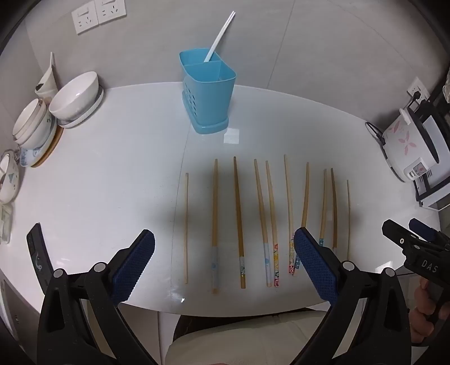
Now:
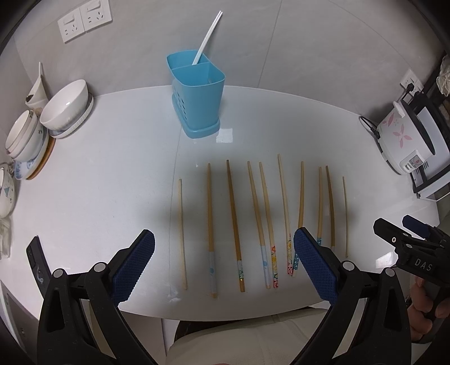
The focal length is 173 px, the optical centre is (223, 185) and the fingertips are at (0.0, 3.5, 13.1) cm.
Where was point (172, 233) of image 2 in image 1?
[176, 226]
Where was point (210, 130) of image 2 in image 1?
[219, 127]
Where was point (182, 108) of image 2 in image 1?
[193, 104]
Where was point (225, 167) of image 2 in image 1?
[232, 164]
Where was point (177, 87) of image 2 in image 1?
[189, 83]
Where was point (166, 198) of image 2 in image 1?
[172, 193]
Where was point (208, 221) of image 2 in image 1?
[213, 217]
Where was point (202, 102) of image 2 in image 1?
[213, 99]
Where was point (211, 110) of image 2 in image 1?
[220, 107]
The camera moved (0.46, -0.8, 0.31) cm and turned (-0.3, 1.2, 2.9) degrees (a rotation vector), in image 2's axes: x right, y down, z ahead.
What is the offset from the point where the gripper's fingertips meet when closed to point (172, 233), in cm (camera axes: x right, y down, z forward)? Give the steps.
Match in image 1: (176, 226)
Lens distortion: small
Corrected for the turn = (176, 226) rotated by (0.3, -1.2, -2.9) degrees = (174, 228)
Parallax in y = 228 - 233 = -5 px, too small to triangulate
Depth by eye ~ 27.0 cm
Right of the camera ~ -8.4 cm
Down from the camera ~ 7.9 cm
From the fingertips = (right, down, depth) - fingertips = (-8.4, 7.9, 27.0) - (0.0, 3.5, 13.1) = (-8.4, 4.4, 13.9) cm
If I closed now, would that point be between the fingertips? no
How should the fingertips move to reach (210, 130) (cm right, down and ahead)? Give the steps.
Match in image 1: (219, 127)
Lens distortion: small
Corrected for the turn = (219, 127) rotated by (0.3, -1.2, -2.9) degrees = (212, 126)
Parallax in y = 126 - 130 = -4 px, too small to triangulate
Depth by eye ~ 34.8 cm
Right of the camera ~ -2.6 cm
Down from the camera ~ -11.5 cm
From the fingertips = (right, down, depth) - fingertips = (-2.6, -11.5, 34.8) - (0.0, 3.5, 13.1) = (-2.6, -15.0, 21.7) cm
If I closed now, would that point be between the fingertips? no
